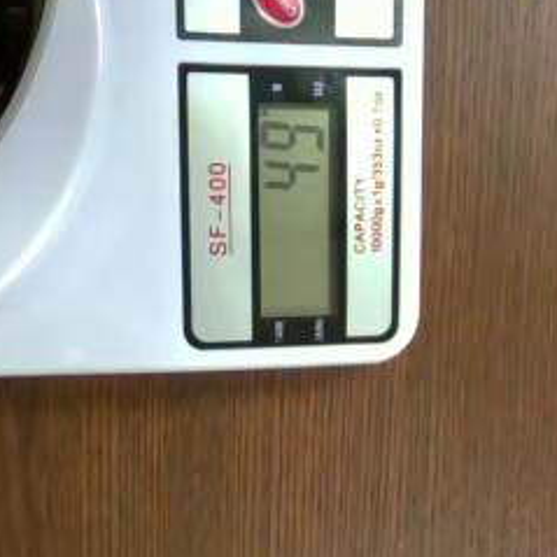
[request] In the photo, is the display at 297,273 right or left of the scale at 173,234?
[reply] Right
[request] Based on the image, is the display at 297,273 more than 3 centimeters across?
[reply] No
